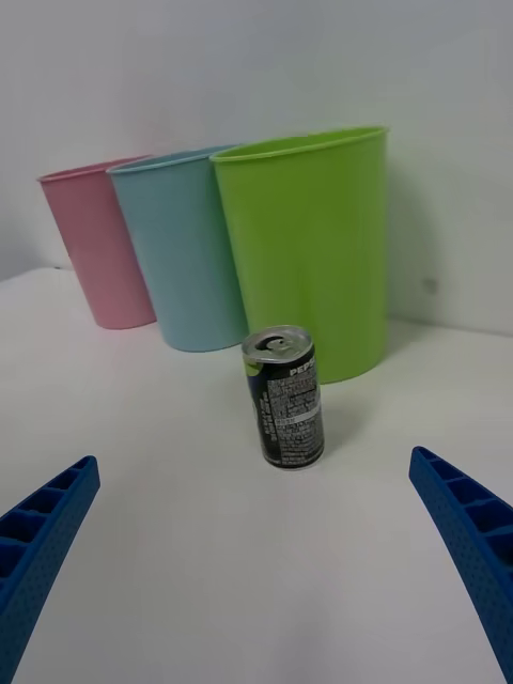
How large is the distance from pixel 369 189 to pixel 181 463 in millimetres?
284

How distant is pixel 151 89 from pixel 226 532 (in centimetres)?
57.8

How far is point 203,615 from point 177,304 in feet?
1.129

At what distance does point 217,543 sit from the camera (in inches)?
11.26

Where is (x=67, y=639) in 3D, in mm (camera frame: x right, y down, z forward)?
(-109, 174, 245)

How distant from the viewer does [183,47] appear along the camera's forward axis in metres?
0.518

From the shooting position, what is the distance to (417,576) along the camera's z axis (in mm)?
243

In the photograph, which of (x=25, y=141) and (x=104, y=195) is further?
(x=25, y=141)

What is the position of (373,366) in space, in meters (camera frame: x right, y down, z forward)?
(0.127, 0.022, 0.439)

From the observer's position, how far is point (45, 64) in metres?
0.682

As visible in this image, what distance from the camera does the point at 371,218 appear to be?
1.208 feet

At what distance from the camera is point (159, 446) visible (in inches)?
15.26

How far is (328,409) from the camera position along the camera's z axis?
39.3cm

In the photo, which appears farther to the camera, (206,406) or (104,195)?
(104,195)

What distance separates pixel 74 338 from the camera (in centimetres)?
64.7

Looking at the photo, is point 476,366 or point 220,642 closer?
point 220,642

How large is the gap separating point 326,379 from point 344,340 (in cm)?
4.6

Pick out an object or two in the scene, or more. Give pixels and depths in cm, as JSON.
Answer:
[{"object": "can", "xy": [285, 398], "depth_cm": 30.0}]
